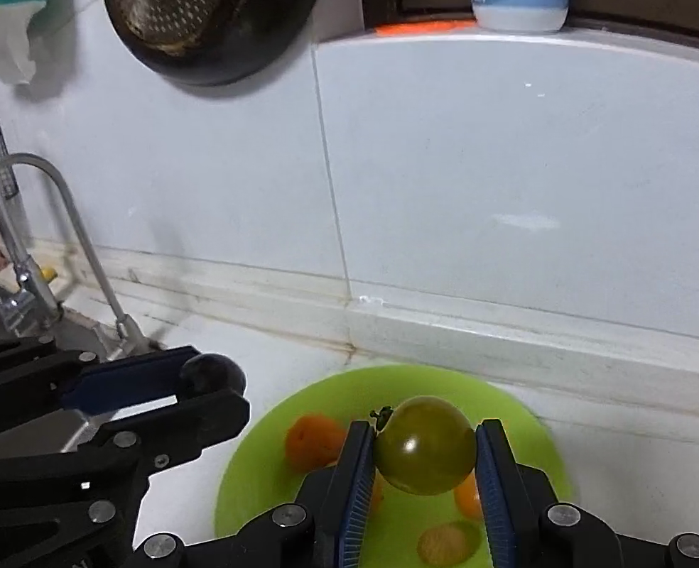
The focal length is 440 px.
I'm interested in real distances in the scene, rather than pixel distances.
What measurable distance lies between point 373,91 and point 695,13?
0.729 ft

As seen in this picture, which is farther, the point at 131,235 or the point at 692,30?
the point at 131,235

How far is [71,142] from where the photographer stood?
0.437 meters

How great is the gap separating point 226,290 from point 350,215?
16.6cm

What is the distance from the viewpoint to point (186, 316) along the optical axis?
0.460m

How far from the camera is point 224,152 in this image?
0.337 meters

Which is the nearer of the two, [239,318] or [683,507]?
[683,507]

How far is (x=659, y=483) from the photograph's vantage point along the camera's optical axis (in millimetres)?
208

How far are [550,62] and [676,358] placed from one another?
21.5 centimetres

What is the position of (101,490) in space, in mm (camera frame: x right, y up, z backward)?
(-62, -47, -85)

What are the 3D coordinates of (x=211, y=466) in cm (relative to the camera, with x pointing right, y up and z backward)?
(-10.6, -13.0, -29.0)

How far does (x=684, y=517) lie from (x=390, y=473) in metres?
0.227

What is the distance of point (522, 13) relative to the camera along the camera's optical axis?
195mm

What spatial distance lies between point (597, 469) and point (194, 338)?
0.378 m

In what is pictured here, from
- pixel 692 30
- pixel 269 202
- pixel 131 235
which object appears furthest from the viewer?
pixel 131 235

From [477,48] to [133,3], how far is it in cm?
24.3

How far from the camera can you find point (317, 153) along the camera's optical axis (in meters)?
0.297

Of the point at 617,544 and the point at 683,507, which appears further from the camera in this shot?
the point at 683,507

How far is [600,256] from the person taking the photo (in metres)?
0.240

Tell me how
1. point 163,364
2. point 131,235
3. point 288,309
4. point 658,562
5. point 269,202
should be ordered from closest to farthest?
point 658,562 → point 163,364 → point 269,202 → point 288,309 → point 131,235

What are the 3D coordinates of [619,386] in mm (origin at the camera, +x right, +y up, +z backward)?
(193, -73, -265)

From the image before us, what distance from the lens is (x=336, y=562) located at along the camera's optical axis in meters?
0.067

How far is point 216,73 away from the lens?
27.5 centimetres
